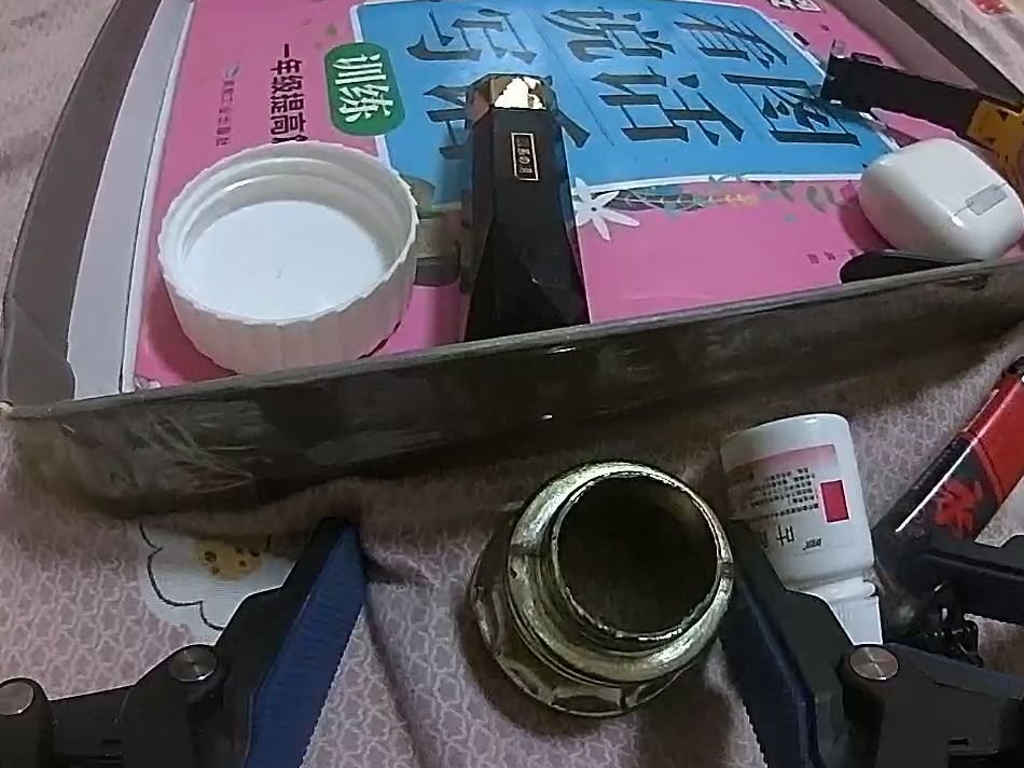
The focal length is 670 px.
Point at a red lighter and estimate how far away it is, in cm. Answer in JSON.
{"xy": [983, 449], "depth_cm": 14.0}
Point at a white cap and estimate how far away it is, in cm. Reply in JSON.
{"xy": [289, 256], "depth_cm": 11.7}
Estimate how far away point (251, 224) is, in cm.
12.1
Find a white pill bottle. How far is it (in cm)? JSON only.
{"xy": [800, 502], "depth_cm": 11.0}
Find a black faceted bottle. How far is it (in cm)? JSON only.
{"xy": [525, 221], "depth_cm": 11.9}
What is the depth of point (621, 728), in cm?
9.8
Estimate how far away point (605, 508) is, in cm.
10.7
